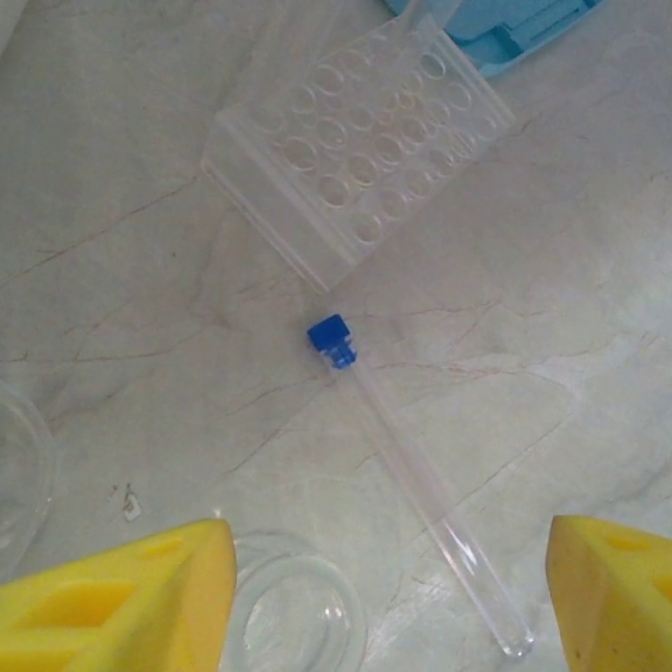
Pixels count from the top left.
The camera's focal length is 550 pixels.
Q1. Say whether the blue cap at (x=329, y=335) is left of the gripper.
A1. Yes.

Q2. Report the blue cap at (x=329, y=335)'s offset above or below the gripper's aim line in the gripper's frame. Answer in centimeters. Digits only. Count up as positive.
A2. -2.4

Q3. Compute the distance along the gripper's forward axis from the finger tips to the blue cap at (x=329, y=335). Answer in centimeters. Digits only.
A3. 13.2

